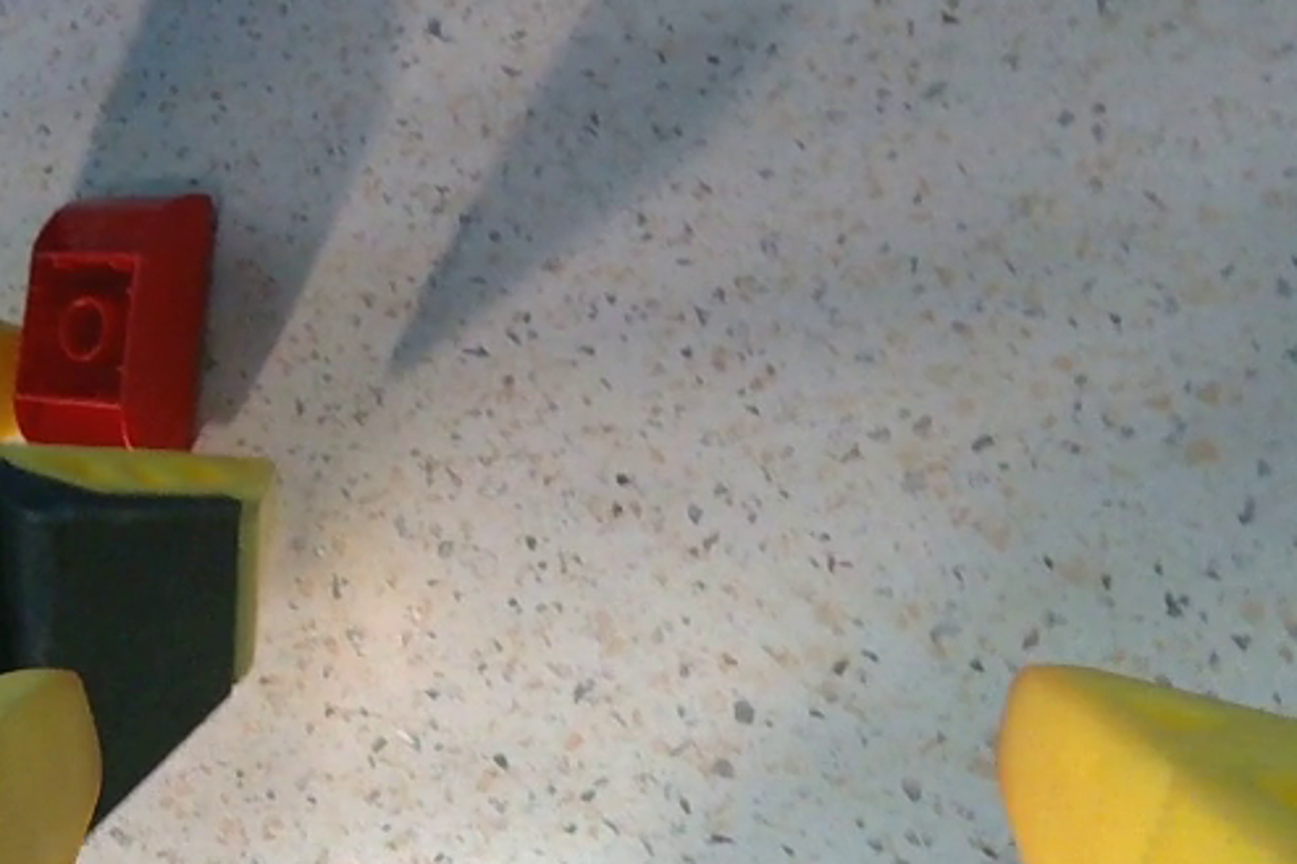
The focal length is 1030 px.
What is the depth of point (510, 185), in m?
0.20
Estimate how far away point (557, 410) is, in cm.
19.2
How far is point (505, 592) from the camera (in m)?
0.19
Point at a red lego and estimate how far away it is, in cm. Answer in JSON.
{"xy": [119, 266], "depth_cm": 21.1}
